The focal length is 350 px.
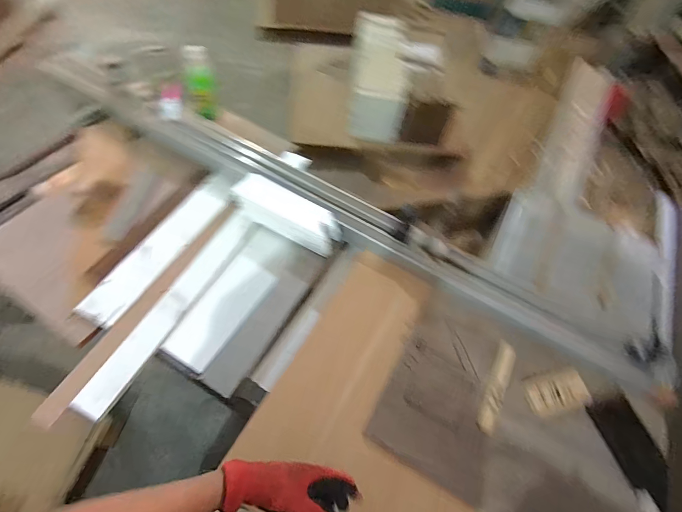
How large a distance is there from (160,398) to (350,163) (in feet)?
4.907

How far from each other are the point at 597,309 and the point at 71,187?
51.37 inches

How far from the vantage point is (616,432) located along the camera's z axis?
25.45 inches

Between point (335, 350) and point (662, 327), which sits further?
point (662, 327)

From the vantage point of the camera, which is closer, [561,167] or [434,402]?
[434,402]

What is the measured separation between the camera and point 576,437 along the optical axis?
2.108 ft

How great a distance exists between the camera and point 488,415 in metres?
0.644

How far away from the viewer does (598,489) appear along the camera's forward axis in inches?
23.81

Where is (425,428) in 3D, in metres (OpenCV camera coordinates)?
(0.154, 0.313, 0.628)

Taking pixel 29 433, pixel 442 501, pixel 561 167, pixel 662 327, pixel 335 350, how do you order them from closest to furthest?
1. pixel 442 501
2. pixel 335 350
3. pixel 662 327
4. pixel 561 167
5. pixel 29 433

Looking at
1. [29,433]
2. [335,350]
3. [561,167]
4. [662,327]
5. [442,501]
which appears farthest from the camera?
[29,433]

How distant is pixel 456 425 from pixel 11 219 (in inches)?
42.50

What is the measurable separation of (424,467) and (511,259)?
556 mm

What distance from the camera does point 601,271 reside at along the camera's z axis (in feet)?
2.843

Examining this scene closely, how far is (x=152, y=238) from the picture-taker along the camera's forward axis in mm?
817

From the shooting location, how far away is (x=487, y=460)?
0.611 m

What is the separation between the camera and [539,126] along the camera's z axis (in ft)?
6.813

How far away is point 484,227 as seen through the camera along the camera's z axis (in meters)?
1.698

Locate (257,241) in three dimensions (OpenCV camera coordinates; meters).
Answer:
(-0.205, -0.036, 0.854)

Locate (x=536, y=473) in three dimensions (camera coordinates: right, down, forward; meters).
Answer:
(0.349, 0.387, 0.618)

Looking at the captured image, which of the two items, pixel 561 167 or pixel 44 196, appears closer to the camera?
pixel 44 196

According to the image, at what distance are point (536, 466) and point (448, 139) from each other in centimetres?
177.5

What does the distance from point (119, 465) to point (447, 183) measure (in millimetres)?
1965
